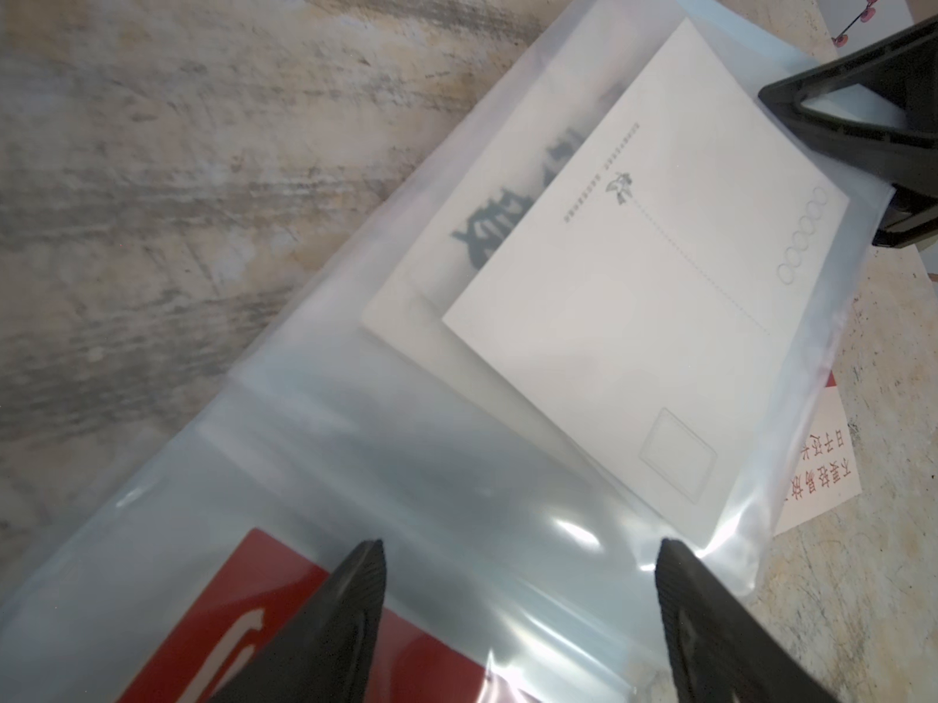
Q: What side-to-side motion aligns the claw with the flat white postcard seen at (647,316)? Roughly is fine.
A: right: 40 millimetres
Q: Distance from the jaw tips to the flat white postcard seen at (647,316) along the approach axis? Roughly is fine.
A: 54 millimetres
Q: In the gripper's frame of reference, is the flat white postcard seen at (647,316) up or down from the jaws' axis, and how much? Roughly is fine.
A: up: 38 millimetres
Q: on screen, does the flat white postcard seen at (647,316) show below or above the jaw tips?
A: above
